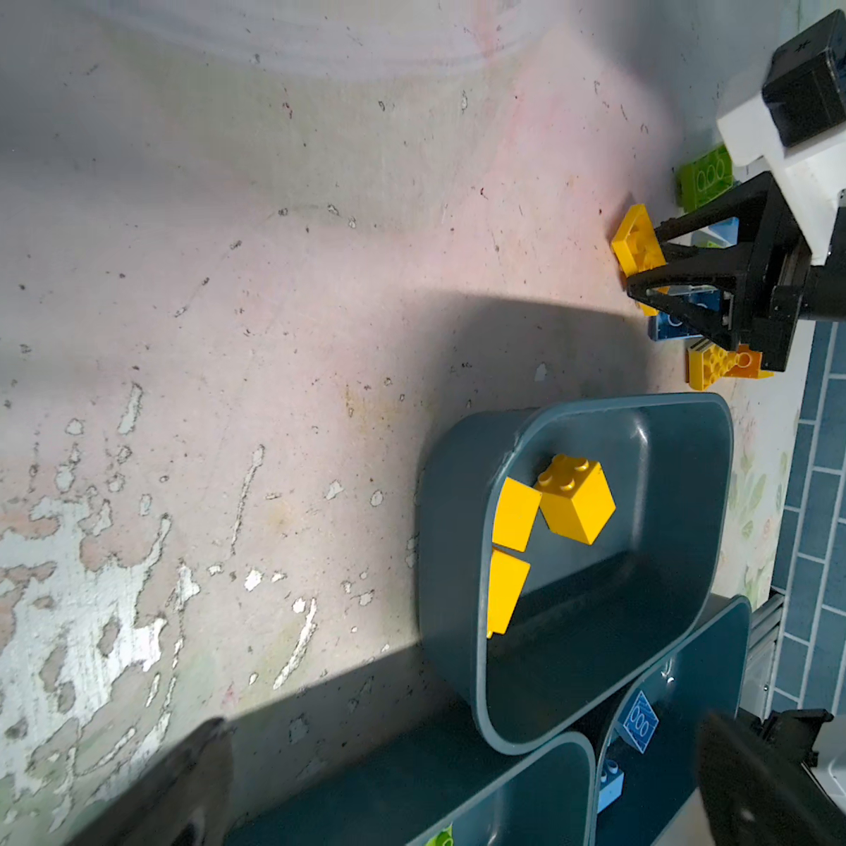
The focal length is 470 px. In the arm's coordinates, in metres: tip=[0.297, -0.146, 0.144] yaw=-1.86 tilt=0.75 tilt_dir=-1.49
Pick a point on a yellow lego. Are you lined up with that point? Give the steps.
Yellow lego: pixel (572, 483)
Where the gripper would land, going straight down: (241, 535)
Error right in the image ≈ 0.177 m
Error up in the image ≈ -0.004 m
Image right, in the arm's axes = (cos(yaw), sin(yaw)) = (cos(-1.86), sin(-1.86)) = (-0.285, -0.958)
Image up, in the arm's axes = (-sin(yaw), cos(yaw)) = (0.958, -0.285)
Move = error right × image right + error up × image up = 0.177 × (-0.285, -0.958) + (-0.004) × (0.958, -0.285) = (-0.054, -0.168) m
Target = tip + move = (0.297, -0.146) + (-0.054, -0.168) = (0.243, -0.314) m
Length of the move = √((-0.054)² + (-0.168)²) = 0.176 m
Lined up (within 0.02 m)? 0.176 ≥ 0.02, so no
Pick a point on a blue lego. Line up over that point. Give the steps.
Blue lego: pixel (638, 727)
Where the gripper would land, going straight down: (241, 535)
Error right in the image ≈ 0.298 m
Error up in the image ≈ -0.232 m
Image right, in the arm's axes = (cos(yaw), sin(yaw)) = (cos(-1.86), sin(-1.86)) = (-0.285, -0.958)
Image up, in the arm's axes = (-sin(yaw), cos(yaw)) = (0.958, -0.285)
Move = error right × image right + error up × image up = 0.298 × (-0.285, -0.958) + (-0.232) × (0.958, -0.285) = (-0.307, -0.219) m
Target = tip + move = (0.297, -0.146) + (-0.307, -0.219) = (-0.010, -0.365) m
Length of the move = √((-0.307)² + (-0.219)²) = 0.377 m
Lined up before moving (within 0.02 m)? 0.377 ≥ 0.02, so no
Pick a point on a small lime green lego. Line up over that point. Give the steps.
Small lime green lego: pixel (708, 174)
Where the gripper would land, going straight down: (241, 535)
Error right in the image ≈ 0.338 m
Error up in the image ≈ 0.189 m
Image right, in the arm's axes = (cos(yaw), sin(yaw)) = (cos(-1.86), sin(-1.86)) = (-0.285, -0.958)
Image up, in the arm's axes = (-sin(yaw), cos(yaw)) = (0.958, -0.285)
Move = error right × image right + error up × image up = 0.338 × (-0.285, -0.958) + 0.189 × (0.958, -0.285) = (0.085, -0.378) m
Target = tip + move = (0.297, -0.146) + (0.085, -0.378) = (0.382, -0.524) m
Length of the move = √(0.085² + (-0.378)²) = 0.387 m
Lined up before moving (within 0.02 m)? 0.387 ≥ 0.02, so no
